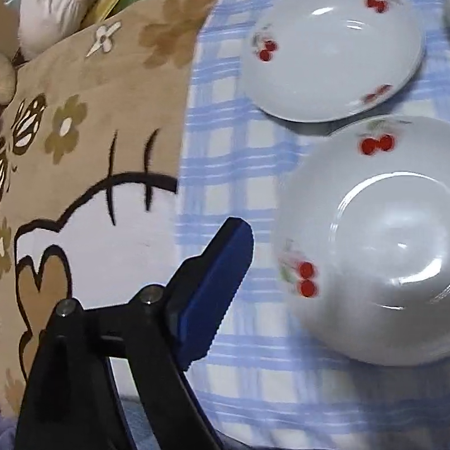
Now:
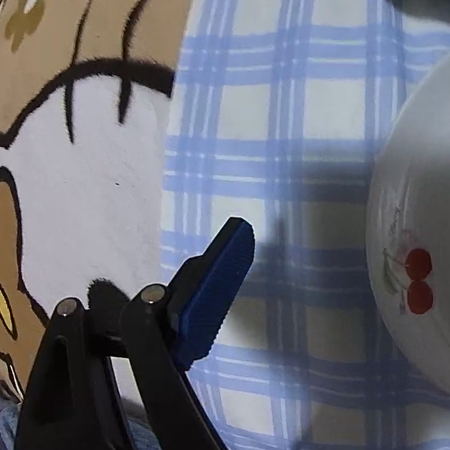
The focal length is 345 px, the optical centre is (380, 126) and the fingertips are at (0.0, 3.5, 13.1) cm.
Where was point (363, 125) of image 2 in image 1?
[276, 201]
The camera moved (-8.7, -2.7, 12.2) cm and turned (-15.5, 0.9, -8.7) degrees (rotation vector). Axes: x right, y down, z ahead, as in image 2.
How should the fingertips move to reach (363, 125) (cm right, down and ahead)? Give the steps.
Match in image 1: (276, 201)
Lens distortion: too large to triangulate
Depth ≈ 15.7 cm
Right of the camera = (x - centre x) · depth / focal length = (363 - 380) · 15.7 / 345 = -0.8 cm
Down from the camera = (y - centre y) · depth / focal length = (125 - 126) · 15.7 / 345 = 0.0 cm
From the fingertips = (right, down, depth) - fingertips = (-0.8, 0.0, 15.7) - (0.0, 3.5, 13.1) = (-0.8, -3.5, 2.6) cm
Between the fingers? no
